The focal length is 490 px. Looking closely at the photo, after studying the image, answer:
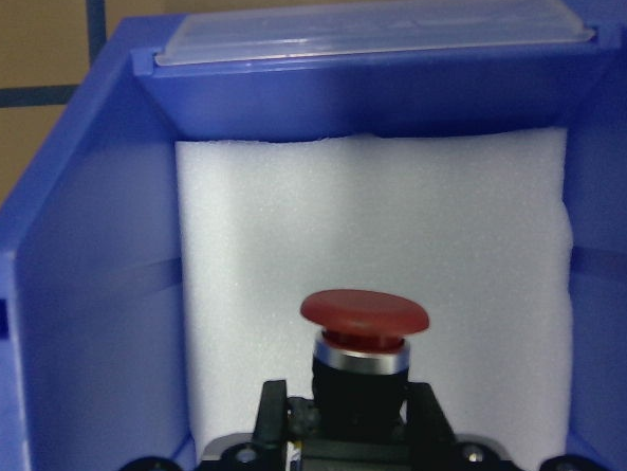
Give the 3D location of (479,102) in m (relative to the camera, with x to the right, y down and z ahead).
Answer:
(0.067, -0.054, 0.198)

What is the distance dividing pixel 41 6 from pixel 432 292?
0.244m

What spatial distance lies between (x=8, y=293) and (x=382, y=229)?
0.474ft

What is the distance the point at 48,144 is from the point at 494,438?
0.691 ft

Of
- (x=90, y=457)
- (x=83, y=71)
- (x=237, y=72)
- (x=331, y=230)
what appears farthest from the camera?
(x=83, y=71)

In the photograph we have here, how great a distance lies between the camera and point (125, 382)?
17.2 centimetres

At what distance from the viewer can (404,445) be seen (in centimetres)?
12.0

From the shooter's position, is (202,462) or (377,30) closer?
(202,462)

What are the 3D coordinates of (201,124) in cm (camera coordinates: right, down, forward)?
(-4.8, -4.8, 21.2)

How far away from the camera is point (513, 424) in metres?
0.217

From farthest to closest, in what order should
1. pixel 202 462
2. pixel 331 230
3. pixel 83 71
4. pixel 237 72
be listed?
pixel 83 71
pixel 331 230
pixel 237 72
pixel 202 462

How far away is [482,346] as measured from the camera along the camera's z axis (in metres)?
0.216

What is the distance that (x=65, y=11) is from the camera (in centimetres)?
25.2

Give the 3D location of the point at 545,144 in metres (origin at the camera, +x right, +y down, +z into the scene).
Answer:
(0.099, -0.039, 0.210)

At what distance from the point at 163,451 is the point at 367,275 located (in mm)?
112

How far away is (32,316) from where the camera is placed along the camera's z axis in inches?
4.90

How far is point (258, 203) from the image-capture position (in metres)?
0.220

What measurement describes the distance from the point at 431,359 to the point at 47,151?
0.171 meters

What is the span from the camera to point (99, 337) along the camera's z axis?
0.514 feet

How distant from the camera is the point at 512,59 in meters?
0.177

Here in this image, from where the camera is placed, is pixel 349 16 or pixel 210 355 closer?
pixel 349 16

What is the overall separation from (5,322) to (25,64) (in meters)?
0.191

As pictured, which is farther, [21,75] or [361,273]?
[21,75]
